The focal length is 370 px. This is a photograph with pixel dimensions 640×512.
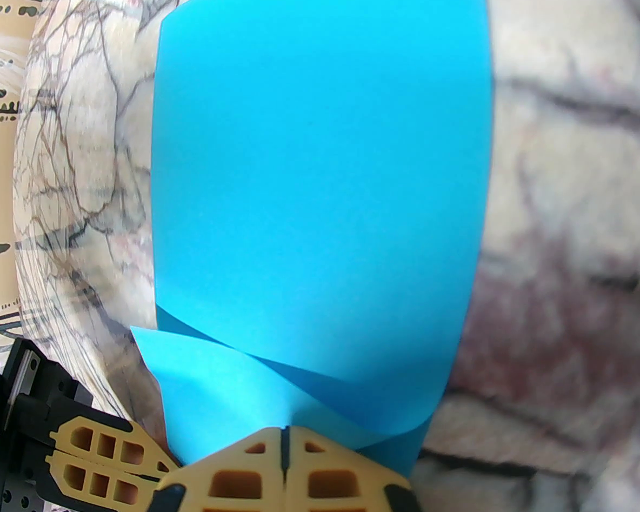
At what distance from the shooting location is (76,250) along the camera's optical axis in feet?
0.615

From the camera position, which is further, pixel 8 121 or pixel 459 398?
pixel 8 121

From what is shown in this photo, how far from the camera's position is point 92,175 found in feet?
0.515

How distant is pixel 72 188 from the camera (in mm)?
182

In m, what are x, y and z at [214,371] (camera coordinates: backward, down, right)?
(-0.107, 0.036, -0.033)

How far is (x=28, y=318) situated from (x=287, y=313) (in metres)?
0.562

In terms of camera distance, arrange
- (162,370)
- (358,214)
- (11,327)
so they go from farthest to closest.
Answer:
(11,327) > (162,370) > (358,214)

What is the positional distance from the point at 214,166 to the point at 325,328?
0.053 meters

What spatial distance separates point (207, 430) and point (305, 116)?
108mm

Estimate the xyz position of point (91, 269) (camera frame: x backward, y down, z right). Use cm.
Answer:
(-17.1, 0.7, -12.5)

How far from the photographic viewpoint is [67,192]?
0.190 m

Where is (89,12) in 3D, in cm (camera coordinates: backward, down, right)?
(-16.1, -16.8, -15.1)

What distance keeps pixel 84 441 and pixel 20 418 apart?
3.3cm

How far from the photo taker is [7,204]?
47.3 cm

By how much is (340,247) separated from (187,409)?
0.093 meters

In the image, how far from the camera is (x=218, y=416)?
11.0 centimetres

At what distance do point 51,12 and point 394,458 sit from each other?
0.506 metres

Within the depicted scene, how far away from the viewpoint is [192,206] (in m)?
0.104

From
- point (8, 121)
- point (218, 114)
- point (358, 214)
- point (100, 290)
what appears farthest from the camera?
point (8, 121)

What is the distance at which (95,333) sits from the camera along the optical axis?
183mm

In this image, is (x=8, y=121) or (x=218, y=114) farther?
(x=8, y=121)

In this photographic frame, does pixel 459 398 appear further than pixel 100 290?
No

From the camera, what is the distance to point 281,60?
0.077 m
